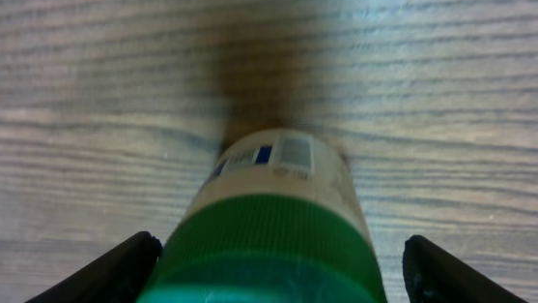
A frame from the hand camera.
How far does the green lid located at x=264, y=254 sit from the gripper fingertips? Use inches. Around 1.2 in
